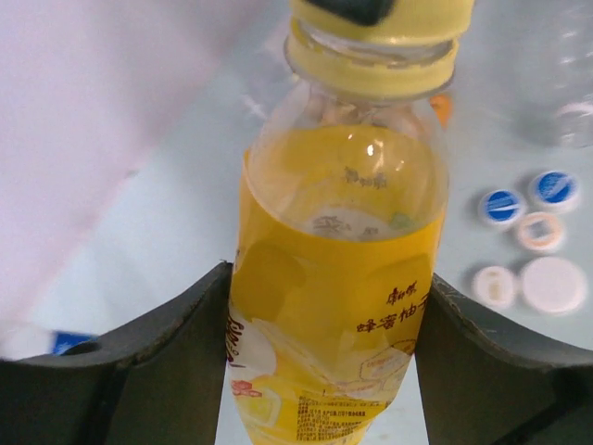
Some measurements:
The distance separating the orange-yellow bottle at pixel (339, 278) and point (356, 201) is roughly 1.9 cm.
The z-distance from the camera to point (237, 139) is 52.9 cm.
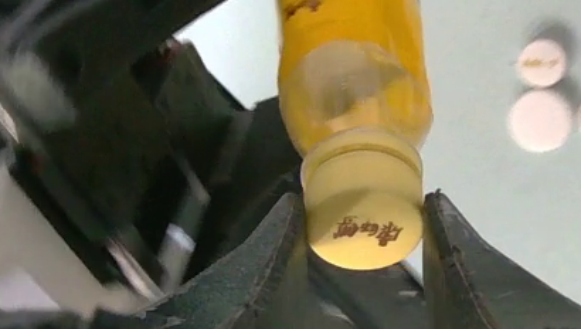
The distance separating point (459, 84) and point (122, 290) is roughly 27.2 cm.
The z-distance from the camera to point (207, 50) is 49.4 cm.
